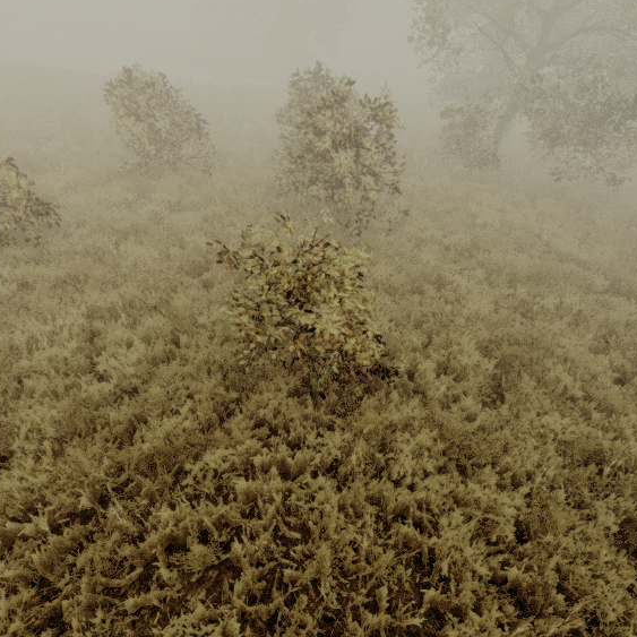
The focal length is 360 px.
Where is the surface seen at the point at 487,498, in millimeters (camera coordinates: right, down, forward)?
(1700, 1809, 3505)

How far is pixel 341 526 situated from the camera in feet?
11.0

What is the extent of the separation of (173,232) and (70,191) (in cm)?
411

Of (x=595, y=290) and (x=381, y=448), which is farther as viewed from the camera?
(x=595, y=290)

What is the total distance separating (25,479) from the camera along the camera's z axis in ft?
11.3

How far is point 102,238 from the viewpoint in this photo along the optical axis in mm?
6857

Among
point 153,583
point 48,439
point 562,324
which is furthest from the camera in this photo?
point 562,324

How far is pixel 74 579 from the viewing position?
2879 mm

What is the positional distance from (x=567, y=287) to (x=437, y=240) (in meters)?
3.01

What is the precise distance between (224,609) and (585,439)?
4.34 metres

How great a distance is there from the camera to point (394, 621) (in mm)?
2903

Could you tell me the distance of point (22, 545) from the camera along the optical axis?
320 cm

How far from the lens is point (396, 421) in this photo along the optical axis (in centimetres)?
419

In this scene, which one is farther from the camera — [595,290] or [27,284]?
[595,290]

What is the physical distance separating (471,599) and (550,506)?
1.22m

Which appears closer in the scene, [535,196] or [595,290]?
[595,290]

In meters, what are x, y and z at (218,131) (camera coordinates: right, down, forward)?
(-4.13, -7.82, 15.67)

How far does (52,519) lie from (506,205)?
12340mm

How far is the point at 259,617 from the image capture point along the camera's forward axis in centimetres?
302

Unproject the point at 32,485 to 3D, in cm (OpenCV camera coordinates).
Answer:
(-254, 150, 331)

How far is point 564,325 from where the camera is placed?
608 centimetres

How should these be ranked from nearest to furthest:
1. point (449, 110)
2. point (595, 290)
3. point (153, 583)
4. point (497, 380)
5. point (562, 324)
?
1. point (153, 583)
2. point (497, 380)
3. point (562, 324)
4. point (595, 290)
5. point (449, 110)
